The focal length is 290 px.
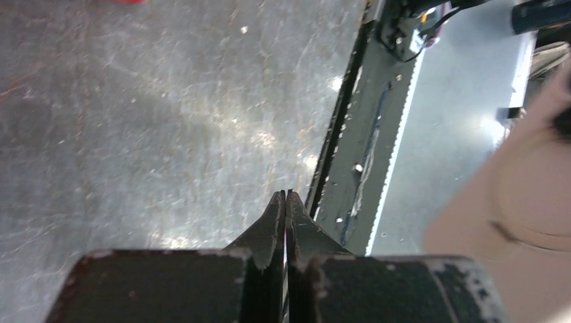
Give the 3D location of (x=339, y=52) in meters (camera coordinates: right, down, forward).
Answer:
(0.067, -0.149, 0.392)

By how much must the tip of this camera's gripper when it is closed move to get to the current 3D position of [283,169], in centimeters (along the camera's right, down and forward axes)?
(-0.6, -1.0, 19.9)

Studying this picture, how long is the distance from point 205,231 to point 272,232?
226 mm

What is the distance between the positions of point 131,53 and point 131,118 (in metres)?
0.057

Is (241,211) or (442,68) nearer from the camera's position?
(241,211)

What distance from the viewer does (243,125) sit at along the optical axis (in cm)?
31.6

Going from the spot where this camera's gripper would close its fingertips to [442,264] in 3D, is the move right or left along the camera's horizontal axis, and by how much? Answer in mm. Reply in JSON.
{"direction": "right", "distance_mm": 20}

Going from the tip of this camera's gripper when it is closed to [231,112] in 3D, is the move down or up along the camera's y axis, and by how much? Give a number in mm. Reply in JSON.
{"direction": "up", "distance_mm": 72}

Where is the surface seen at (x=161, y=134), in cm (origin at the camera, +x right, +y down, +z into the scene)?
(-11.9, -2.5, 26.9)

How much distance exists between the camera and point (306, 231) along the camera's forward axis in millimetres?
94

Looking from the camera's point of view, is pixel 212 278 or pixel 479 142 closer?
pixel 212 278

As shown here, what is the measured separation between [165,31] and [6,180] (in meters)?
0.172

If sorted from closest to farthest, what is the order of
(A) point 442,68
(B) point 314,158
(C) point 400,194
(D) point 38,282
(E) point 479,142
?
(D) point 38,282
(B) point 314,158
(C) point 400,194
(A) point 442,68
(E) point 479,142

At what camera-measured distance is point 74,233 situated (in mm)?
234

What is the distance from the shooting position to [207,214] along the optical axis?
11.70 inches

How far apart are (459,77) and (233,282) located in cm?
66.8

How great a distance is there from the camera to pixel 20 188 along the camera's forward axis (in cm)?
21.4

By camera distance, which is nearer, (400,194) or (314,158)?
(314,158)

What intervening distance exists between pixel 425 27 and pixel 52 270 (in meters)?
0.585

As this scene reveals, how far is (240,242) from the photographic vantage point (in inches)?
3.37

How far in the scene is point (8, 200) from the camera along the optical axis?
0.211 m

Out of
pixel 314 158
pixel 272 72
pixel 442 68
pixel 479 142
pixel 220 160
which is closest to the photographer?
pixel 220 160

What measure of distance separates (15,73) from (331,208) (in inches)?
13.38

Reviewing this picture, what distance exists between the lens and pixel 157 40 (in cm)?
26.3

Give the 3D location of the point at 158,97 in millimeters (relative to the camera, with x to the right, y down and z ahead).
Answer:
(-121, -59, 266)

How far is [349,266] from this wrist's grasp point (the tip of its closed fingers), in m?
0.116

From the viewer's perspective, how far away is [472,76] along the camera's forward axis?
1.993 feet
